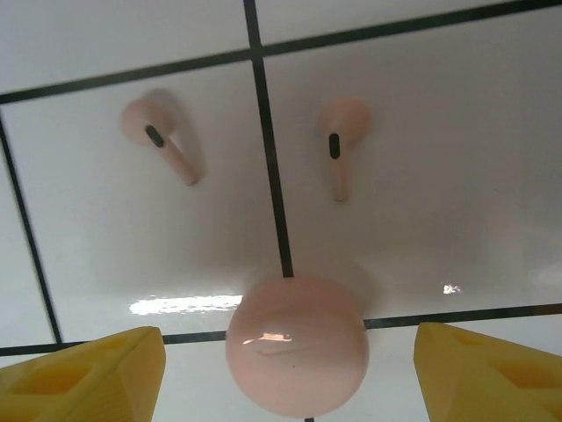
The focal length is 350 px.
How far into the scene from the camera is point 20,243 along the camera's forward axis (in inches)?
5.39

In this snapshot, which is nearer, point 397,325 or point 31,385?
point 31,385

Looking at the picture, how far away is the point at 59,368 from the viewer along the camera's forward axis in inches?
2.79

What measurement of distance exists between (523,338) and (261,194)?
10.8cm

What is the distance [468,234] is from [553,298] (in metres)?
0.038

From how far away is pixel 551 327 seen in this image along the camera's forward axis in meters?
0.122

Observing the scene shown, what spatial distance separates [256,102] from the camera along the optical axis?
117 mm

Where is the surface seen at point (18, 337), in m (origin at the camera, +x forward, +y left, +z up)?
(0.145, 0.111, -0.052)

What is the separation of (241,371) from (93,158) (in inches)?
3.66

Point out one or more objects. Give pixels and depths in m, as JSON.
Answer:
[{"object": "rounded pink case", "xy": [296, 356], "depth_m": 0.113}, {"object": "white worktop", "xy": [440, 202], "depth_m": 0.118}]

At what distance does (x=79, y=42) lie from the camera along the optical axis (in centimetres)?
12.0

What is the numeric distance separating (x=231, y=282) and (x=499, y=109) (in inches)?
4.28

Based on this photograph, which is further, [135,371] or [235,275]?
[235,275]

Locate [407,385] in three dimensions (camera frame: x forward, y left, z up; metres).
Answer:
(0.132, -0.048, -0.065)

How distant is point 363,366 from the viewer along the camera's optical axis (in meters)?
0.115

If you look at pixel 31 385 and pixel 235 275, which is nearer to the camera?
pixel 31 385

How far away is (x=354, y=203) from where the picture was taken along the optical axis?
0.121 metres

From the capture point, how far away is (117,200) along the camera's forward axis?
0.129 meters
